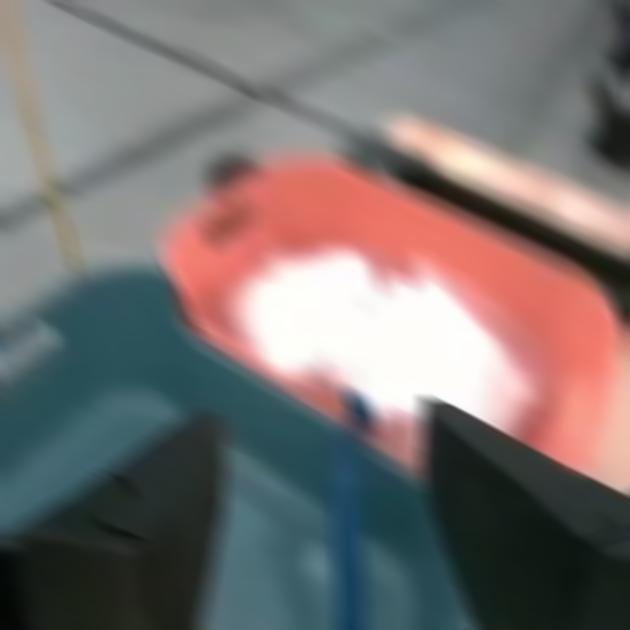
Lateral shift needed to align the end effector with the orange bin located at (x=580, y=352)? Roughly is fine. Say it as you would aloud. one hundred forty millimetres right
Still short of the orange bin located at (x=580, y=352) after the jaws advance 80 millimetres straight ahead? yes
